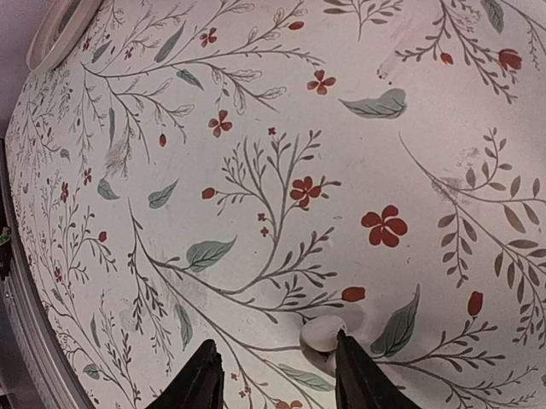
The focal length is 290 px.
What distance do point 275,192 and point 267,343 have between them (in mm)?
68

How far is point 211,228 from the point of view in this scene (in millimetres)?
139

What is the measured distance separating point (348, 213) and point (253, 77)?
3.23 inches

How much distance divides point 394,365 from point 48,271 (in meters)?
0.30

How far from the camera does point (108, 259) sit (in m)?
0.17

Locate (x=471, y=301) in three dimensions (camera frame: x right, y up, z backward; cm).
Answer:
(7.4, -3.7, -8.8)

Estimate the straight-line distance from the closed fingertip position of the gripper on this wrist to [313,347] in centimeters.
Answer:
1.9

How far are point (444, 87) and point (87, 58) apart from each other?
307 millimetres

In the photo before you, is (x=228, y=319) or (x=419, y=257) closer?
(x=419, y=257)

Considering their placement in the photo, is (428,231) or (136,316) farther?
(136,316)

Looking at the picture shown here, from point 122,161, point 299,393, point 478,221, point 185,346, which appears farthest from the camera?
point 122,161

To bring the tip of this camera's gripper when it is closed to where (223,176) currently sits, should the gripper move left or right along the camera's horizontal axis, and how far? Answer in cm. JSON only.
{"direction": "left", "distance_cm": 2.6}

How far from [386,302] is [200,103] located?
5.27 inches

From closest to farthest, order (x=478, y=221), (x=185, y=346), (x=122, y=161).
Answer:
(x=478, y=221)
(x=185, y=346)
(x=122, y=161)

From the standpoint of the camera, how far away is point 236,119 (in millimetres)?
139

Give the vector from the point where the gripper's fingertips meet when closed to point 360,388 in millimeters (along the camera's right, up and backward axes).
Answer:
(22, 2, 28)

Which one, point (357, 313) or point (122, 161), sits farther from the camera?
point (122, 161)

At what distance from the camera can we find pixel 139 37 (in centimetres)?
18.9

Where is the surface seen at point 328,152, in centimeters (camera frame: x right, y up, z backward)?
(2.2, 2.1, -11.8)

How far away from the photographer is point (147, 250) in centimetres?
15.8

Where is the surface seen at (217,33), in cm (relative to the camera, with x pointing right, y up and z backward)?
(-3.3, 10.1, -15.1)

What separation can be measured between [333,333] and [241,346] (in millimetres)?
51

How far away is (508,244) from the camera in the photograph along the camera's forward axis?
0.274 ft

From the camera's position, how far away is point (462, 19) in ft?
0.31

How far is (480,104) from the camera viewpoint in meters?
0.09

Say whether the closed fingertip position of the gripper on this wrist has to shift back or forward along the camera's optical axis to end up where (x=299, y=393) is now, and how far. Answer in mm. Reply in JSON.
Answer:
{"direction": "forward", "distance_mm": 19}

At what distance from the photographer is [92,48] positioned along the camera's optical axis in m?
0.23
